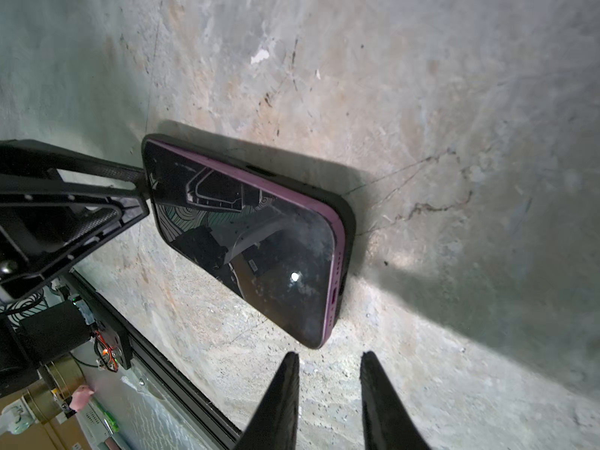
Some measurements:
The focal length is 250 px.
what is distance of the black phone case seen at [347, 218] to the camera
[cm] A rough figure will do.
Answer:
Roughly 10 centimetres.
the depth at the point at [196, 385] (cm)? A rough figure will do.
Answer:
I'd say 28 centimetres.
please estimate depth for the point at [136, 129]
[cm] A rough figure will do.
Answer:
Roughly 20 centimetres from the viewpoint.
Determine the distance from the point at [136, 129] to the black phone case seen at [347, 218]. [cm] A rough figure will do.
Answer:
Close to 18 centimetres.
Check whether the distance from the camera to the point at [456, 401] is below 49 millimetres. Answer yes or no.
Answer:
No
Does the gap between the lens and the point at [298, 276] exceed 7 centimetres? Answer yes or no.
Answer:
Yes
